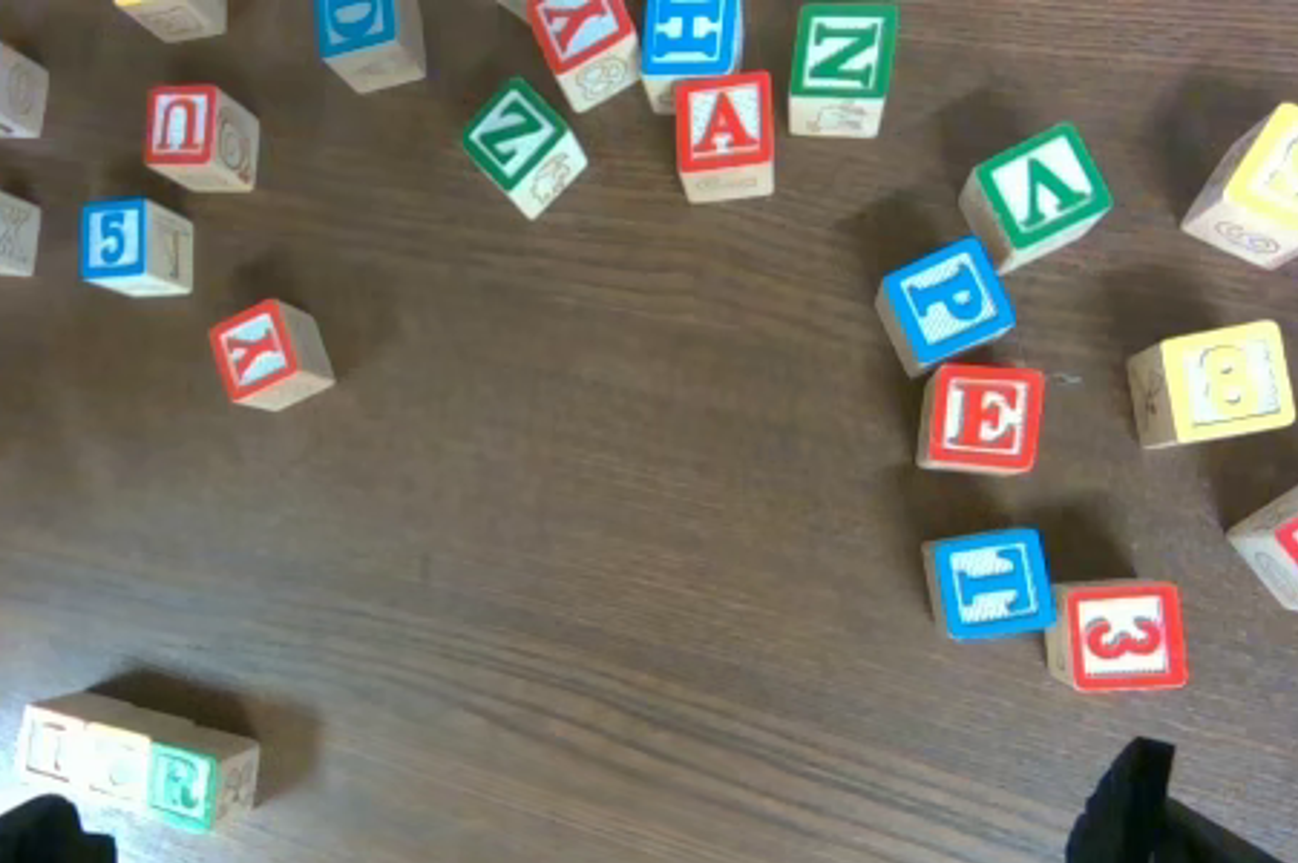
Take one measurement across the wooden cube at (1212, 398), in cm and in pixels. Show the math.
Real size ~ 2.9 cm
Edge pixels: (1200, 336), (1220, 434)
Size in pixels = sqrt((1220 - 1200)**2 + (434 - 336)**2) = 100 px
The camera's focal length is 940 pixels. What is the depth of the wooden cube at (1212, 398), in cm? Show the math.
Distance = focal length * real size / size in pixels = 940 * 2.9 / 100 = 27.3 cm
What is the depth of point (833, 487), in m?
0.320
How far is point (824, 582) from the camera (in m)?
0.321
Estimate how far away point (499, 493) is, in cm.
35.1
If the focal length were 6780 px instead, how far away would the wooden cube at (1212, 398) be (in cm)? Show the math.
Distance = focal length * real size / size in pixels = 6780 * 2.9 / 100 = 196.6 cm
